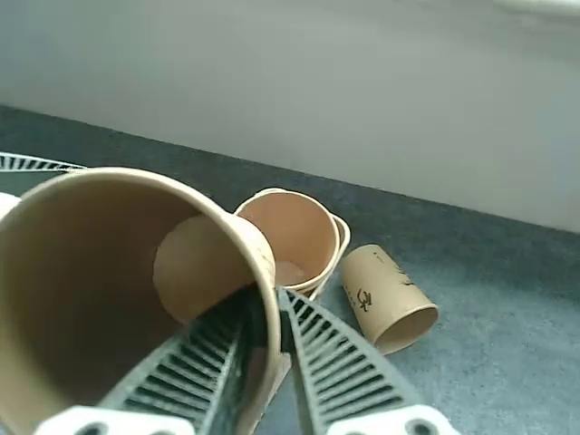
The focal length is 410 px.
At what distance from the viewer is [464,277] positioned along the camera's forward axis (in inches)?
17.96

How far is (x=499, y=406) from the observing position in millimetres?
370

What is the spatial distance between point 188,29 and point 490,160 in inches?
13.20

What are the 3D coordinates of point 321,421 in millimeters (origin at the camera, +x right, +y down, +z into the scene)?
(4, 39, 79)

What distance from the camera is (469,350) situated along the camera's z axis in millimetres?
403

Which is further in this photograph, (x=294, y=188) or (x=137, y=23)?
(x=294, y=188)

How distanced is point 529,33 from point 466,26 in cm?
4.9

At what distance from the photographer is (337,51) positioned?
0.38 metres

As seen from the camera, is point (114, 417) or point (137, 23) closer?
point (114, 417)

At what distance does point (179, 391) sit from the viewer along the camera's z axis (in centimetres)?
8.5

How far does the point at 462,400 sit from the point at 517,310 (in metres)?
0.12

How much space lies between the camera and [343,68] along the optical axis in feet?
1.28

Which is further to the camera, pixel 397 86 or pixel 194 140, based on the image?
pixel 194 140

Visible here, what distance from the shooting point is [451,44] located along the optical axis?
1.143 ft

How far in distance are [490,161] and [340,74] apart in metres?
0.19

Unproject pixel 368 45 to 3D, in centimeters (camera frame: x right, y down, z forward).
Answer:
(6.0, -15.4, 36.6)

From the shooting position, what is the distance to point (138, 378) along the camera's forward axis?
0.278ft
